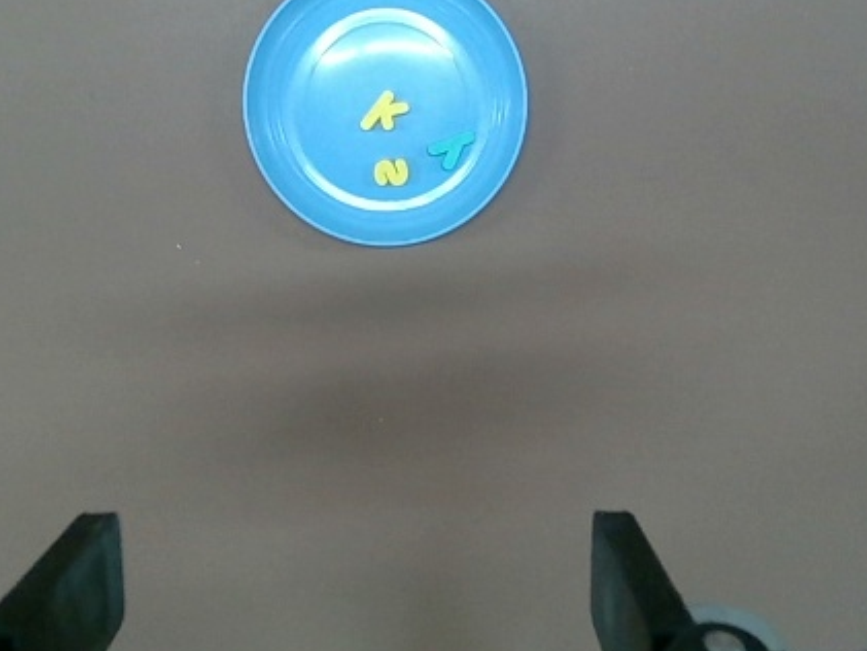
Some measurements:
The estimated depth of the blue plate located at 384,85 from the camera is 56.9 cm.
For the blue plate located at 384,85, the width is 19.6 cm.
